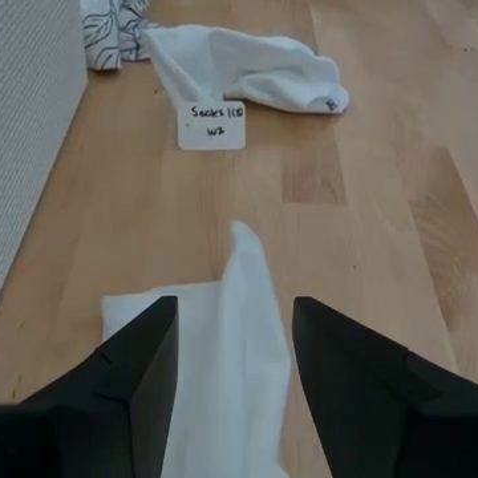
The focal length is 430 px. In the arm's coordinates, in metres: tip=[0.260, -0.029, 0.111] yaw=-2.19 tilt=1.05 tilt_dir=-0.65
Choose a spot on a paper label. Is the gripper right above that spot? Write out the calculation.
Paper label: at (215, 122)
Where the gripper would land: (213, 434)
Error right in the picture ≈ 0.006 m
Error up in the picture ≈ 0.213 m
Picture right, in the arm's axes = (cos(yaw), sin(yaw)) = (cos(-2.19), sin(-2.19)) = (-0.580, -0.814)
Picture up, in the arm's axes = (-sin(yaw), cos(yaw)) = (0.814, -0.580)
Move = error right * picture right + error up * picture up = 0.006 * (-0.580, -0.814) + 0.213 * (0.814, -0.580) = (0.170, -0.128) m
Target = tip + move = (0.260, -0.029) + (0.170, -0.128) = (0.430, -0.157) m
Distance to move = sqrt(0.170^2 + (-0.128)^2) = 0.213 m
Lined up (within 0.02 m)? 0.213 >= 0.02, so no
